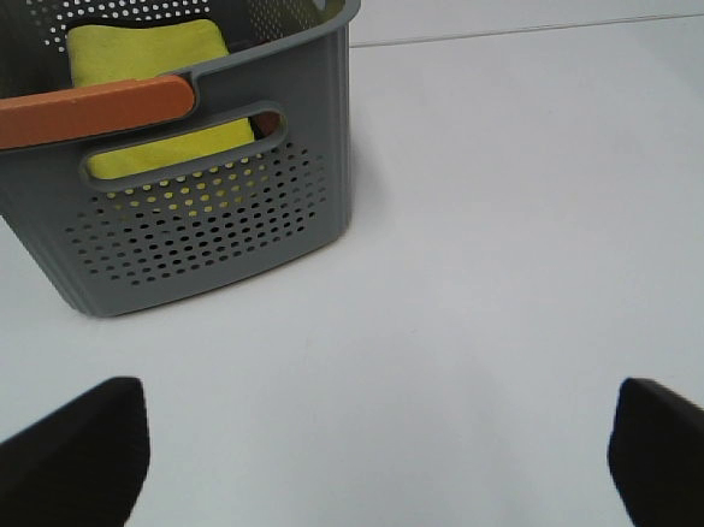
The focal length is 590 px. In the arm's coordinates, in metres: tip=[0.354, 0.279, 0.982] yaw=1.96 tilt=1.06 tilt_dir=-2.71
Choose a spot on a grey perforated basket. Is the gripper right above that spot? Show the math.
Grey perforated basket: pixel (218, 230)
Spot straight below the gripper: below the picture
Error right in the picture: about -0.118 m
Error up in the picture: about 0.219 m
Picture right, in the arm's axes = (cos(yaw), sin(yaw)) = (cos(1.96), sin(1.96)) = (-0.379, 0.925)
Picture up, in the arm's axes = (-sin(yaw), cos(yaw)) = (-0.925, -0.379)
Move = error right * picture right + error up * picture up = -0.118 * (-0.379, 0.925) + 0.219 * (-0.925, -0.379) = (-0.158, -0.192) m
New position = tip + move = (0.354, 0.279) + (-0.158, -0.192) = (0.196, 0.087) m
Distance to move = sqrt((-0.158)^2 + (-0.192)^2) = 0.249 m
Lined up (within 0.02 m)? 0.249 >= 0.02, so no
